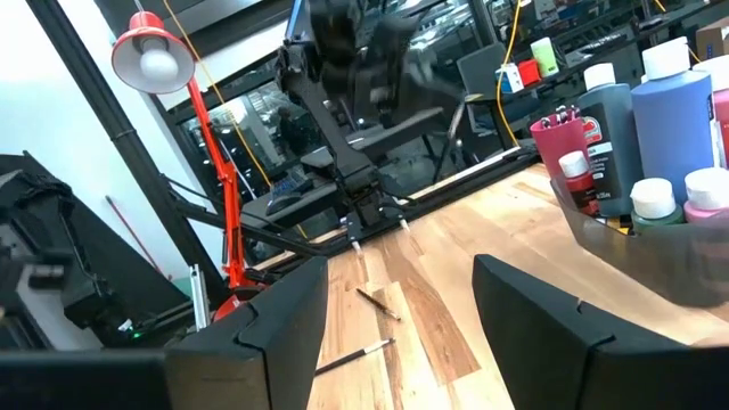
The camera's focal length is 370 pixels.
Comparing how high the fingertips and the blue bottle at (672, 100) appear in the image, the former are lower.
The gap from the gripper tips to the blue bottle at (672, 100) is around 30 cm.
